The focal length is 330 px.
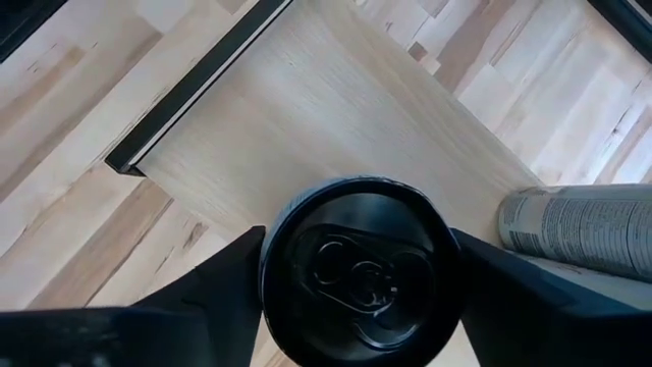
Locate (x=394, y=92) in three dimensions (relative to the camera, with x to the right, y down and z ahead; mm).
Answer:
(48, -70, 255)

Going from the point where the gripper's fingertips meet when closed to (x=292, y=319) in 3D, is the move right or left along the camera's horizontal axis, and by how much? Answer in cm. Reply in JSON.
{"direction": "left", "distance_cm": 2.1}

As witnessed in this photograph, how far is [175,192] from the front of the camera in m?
0.229

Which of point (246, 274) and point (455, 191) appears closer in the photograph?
point (246, 274)

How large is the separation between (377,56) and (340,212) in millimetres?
200

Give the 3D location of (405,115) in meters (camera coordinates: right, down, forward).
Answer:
(0.057, -0.052, 0.256)

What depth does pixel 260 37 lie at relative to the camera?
24.0 centimetres

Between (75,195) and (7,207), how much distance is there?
63mm

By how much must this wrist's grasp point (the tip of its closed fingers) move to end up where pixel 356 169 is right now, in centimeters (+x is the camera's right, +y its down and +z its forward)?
(0.7, -2.9, 14.0)

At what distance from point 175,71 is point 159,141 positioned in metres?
0.181

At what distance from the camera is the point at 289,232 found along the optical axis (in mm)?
85

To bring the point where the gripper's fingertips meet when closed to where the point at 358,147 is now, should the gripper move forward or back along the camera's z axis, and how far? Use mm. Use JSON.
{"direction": "forward", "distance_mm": 140}

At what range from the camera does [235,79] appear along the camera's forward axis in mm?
237

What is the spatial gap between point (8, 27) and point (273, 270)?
44.7cm

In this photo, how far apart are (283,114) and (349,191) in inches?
6.62

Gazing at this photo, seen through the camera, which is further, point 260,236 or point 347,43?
point 347,43

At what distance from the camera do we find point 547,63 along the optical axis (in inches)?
17.55

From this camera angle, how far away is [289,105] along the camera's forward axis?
243mm

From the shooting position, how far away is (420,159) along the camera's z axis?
0.844 feet

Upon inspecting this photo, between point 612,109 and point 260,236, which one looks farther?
point 612,109

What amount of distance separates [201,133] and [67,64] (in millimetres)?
242

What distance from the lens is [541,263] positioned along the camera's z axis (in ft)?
0.647

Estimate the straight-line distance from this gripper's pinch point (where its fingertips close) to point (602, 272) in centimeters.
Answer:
14.2

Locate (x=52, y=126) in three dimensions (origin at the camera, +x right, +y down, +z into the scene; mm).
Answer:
(-296, -59, 345)

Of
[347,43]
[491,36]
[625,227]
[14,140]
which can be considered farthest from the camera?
[491,36]

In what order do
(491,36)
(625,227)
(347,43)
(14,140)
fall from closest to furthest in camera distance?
1. (625,227)
2. (347,43)
3. (14,140)
4. (491,36)

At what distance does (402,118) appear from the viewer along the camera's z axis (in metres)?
0.256
